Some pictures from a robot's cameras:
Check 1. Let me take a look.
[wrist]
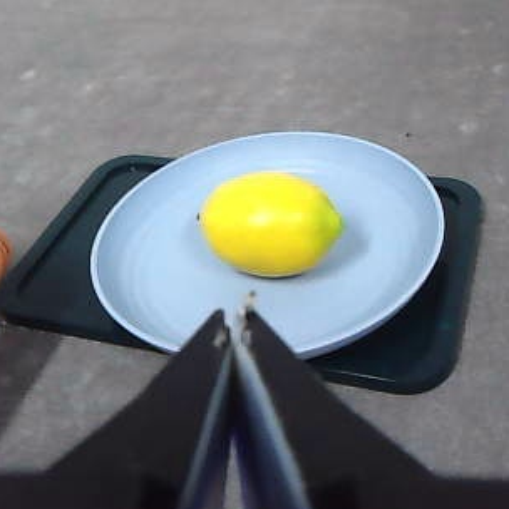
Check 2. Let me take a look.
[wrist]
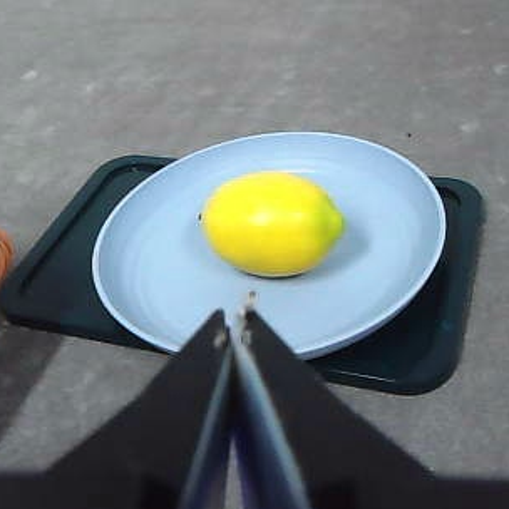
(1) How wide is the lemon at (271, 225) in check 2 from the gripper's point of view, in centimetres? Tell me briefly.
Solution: The real-world width of the lemon at (271, 225) in check 2 is close to 6.6 centimetres.
